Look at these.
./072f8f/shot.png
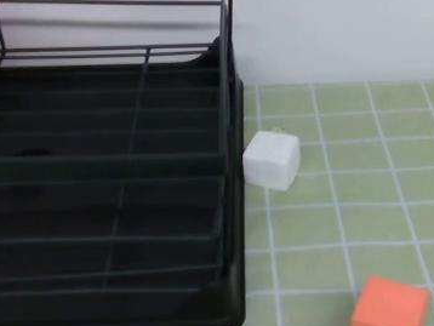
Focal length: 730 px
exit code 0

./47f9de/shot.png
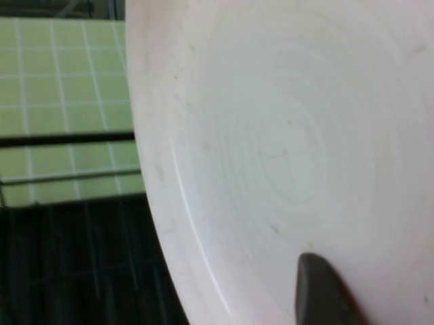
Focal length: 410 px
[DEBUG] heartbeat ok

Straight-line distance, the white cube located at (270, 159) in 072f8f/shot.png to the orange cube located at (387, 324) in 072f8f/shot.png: 16.5 cm.
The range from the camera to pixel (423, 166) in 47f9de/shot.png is 8.1 cm.
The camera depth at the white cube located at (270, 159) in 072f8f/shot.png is 50.6 cm.
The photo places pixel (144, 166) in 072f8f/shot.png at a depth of 38.5 cm.
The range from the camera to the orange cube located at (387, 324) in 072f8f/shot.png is 37.5 cm.
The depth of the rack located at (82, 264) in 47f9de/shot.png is 34.3 cm.
